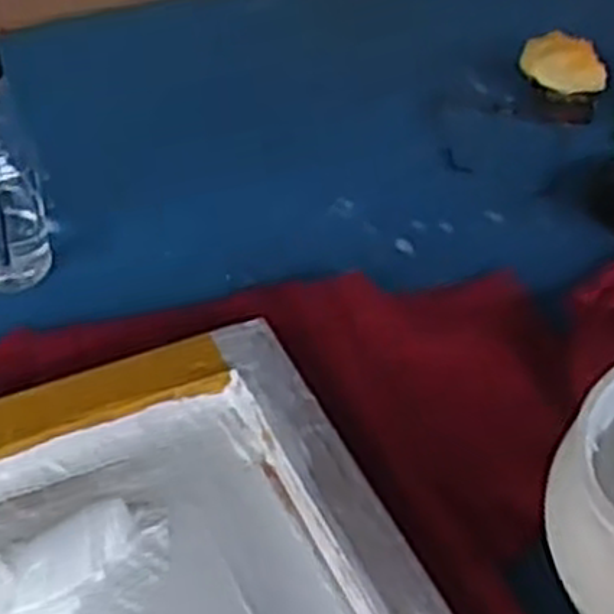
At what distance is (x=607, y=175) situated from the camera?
97.1cm

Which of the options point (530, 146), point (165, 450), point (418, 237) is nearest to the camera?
point (165, 450)

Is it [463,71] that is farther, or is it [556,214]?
[463,71]

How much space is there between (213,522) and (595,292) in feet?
1.174

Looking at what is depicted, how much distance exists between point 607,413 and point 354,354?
12.00 inches

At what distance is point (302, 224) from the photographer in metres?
0.907

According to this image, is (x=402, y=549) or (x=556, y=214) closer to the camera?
(x=402, y=549)

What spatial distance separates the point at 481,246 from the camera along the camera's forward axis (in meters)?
0.890

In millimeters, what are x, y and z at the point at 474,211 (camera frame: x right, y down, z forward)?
(147, -84, 927)

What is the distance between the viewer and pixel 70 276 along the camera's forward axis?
2.764 feet

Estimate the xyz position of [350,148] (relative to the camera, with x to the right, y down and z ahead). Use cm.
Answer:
(4.2, -15.3, 100.5)

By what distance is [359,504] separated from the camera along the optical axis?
26.29 inches

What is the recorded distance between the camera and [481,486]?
0.717m

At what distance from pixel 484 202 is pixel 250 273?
0.228 metres

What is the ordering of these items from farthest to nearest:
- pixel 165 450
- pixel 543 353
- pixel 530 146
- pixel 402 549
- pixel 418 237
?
pixel 530 146
pixel 418 237
pixel 543 353
pixel 165 450
pixel 402 549

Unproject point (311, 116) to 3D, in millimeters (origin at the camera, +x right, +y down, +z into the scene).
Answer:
(4, -193, 1055)

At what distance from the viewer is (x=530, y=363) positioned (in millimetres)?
785

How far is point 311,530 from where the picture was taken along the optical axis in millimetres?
681

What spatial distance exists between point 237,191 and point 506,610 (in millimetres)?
458

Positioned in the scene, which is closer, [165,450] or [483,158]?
[165,450]

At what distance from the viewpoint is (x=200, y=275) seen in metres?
0.854

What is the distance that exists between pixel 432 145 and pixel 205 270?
0.276 meters

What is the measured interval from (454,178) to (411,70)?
16.8 cm
